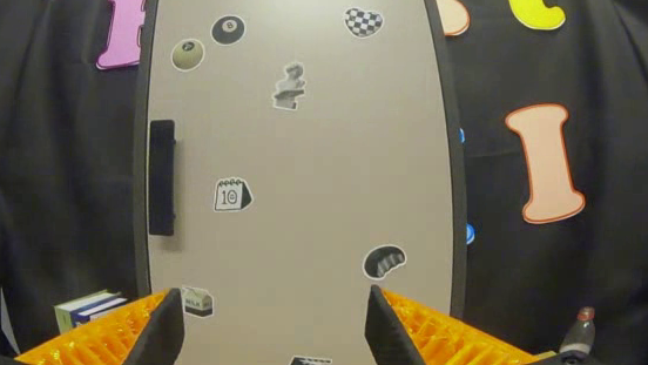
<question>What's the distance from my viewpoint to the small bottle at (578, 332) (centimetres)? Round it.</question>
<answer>56 centimetres.</answer>
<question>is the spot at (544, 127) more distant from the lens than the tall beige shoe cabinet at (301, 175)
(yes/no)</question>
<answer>Yes.</answer>
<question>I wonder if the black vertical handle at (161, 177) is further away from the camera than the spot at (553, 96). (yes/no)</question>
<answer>No.</answer>
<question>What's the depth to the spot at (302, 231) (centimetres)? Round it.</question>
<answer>42 centimetres.</answer>
